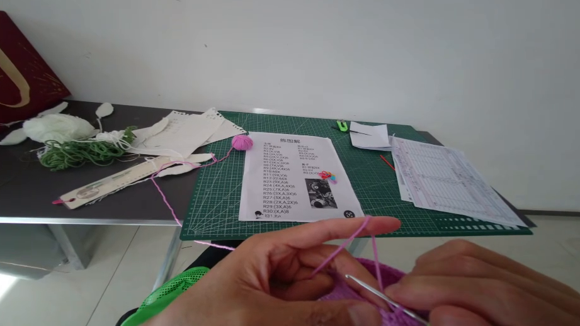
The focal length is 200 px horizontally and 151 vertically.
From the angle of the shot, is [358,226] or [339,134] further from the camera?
[339,134]

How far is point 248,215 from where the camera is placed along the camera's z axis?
0.977 ft

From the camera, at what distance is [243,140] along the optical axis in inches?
15.55

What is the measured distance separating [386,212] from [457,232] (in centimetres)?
12.7

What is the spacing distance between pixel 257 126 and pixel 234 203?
290 mm

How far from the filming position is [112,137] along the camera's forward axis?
0.333 metres

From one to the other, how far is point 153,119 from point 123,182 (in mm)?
241

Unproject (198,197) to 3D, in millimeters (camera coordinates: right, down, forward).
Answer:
(-147, 74, 306)

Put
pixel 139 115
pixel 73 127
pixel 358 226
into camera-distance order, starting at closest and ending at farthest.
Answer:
pixel 358 226
pixel 73 127
pixel 139 115

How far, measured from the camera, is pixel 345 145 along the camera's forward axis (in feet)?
1.697

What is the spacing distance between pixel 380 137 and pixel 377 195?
0.843 feet

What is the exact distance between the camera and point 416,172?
475 millimetres

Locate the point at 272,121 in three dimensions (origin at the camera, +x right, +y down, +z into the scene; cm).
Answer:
(-4.8, -15.0, 55.1)

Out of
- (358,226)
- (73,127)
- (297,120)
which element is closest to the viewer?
(358,226)

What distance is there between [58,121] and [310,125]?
51.8cm

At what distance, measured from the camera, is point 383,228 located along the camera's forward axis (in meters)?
0.117

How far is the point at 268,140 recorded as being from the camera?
0.469 metres

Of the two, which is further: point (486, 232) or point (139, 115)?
point (139, 115)

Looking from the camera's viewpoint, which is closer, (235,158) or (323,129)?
(235,158)

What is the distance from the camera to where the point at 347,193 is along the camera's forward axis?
38.2 cm

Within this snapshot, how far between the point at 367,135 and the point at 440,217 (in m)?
0.298

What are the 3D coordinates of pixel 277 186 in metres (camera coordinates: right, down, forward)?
(-0.023, 0.058, 0.358)

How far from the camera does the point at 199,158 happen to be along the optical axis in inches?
14.46
